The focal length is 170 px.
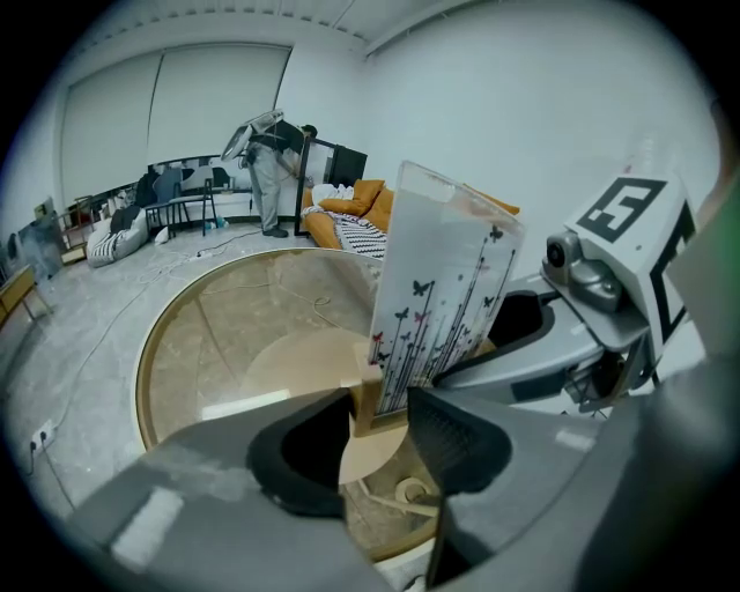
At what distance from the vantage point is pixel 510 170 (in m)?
0.648

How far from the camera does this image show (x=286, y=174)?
1.746 metres

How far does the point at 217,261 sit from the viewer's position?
1.069 metres

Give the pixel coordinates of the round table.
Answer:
(148, 360)

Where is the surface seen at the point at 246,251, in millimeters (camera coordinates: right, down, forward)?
(-1102, -411, 1290)

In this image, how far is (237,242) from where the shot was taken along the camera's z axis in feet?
4.644

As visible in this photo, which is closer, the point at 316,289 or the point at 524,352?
the point at 524,352

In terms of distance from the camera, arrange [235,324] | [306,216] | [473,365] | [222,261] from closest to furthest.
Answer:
[473,365], [235,324], [222,261], [306,216]

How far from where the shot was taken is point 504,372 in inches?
3.06

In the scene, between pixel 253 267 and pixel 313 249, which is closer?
pixel 253 267

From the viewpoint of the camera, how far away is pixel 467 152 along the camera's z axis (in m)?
0.806

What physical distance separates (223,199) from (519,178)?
2.912m

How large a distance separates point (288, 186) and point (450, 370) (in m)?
2.579

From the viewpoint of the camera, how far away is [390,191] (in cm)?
125.7

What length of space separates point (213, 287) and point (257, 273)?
0.113 m

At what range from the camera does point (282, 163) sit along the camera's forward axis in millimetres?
1615

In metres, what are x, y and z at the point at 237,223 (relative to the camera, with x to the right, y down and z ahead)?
(-1.822, -1.006, 1.876)

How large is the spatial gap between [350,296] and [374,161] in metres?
1.743
